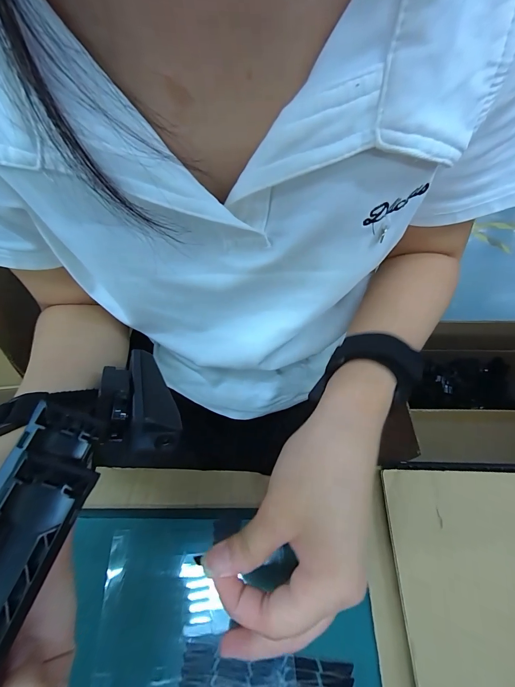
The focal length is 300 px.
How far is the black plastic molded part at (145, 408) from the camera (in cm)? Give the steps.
Opposite edges: (135, 349), (135, 458)
True size: about 6.5 cm
Size in pixels = 458 - 349 = 109 px
Distance = focal length * true size / size in pixels = 300 * 6.5 / 109 = 17.9 cm
